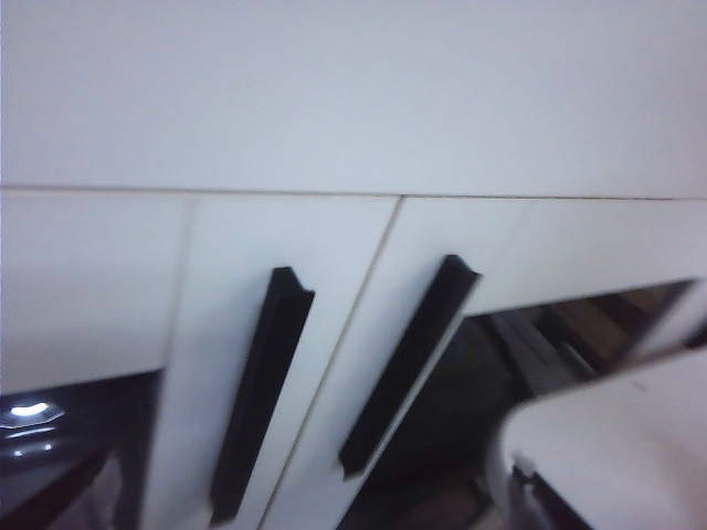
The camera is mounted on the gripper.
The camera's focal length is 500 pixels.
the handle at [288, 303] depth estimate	157 millimeters
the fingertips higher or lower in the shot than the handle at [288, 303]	lower
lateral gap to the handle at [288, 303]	15 millimeters left
